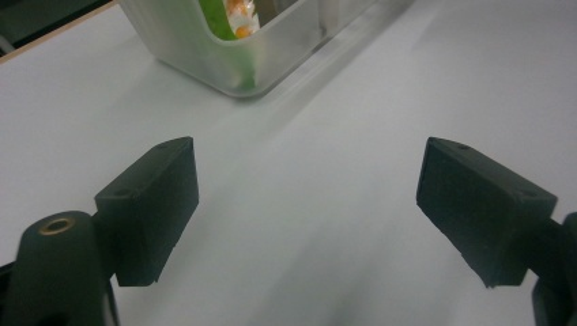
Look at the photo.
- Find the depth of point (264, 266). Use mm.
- The camera is 141 millimeters from point (264, 266).
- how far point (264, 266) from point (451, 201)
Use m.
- About 0.090 meters apart.
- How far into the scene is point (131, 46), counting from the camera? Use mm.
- Close to 285 millimeters.
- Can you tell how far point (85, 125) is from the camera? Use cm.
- Estimated at 22.0 centimeters.
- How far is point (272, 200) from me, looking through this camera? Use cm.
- It's roughly 16.4 centimeters from the lens.
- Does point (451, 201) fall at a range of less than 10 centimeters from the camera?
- yep
